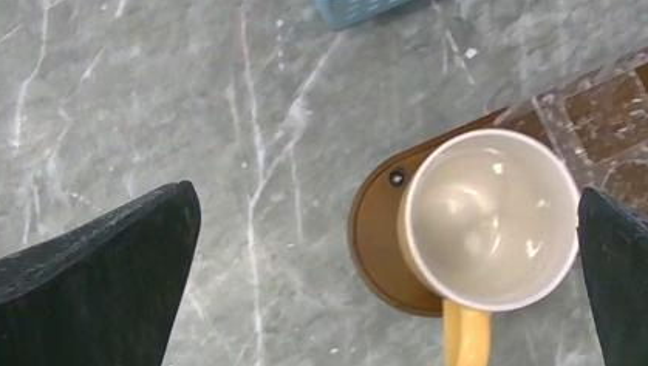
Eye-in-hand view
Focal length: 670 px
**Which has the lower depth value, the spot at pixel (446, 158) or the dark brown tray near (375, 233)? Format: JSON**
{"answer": "spot at pixel (446, 158)"}

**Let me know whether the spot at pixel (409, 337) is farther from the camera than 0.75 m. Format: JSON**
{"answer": false}

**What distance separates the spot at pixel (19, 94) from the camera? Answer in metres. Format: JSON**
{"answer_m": 0.434}

